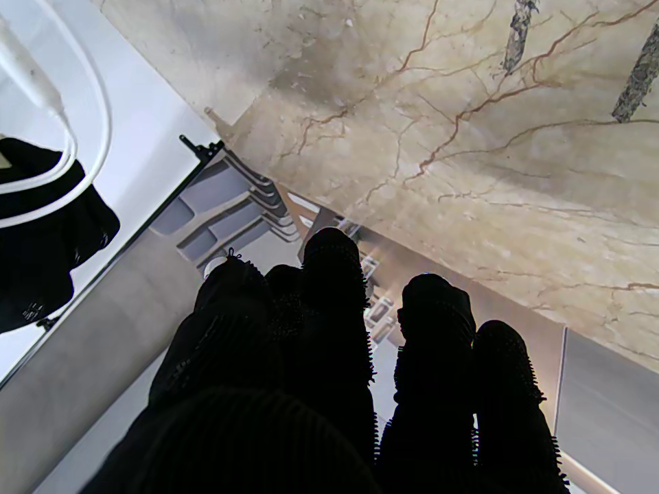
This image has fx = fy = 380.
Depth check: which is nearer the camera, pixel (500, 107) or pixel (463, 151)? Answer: pixel (500, 107)
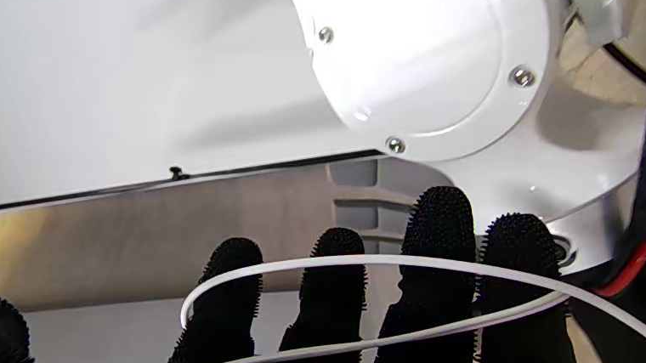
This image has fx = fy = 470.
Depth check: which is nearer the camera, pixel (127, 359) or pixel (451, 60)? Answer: pixel (451, 60)
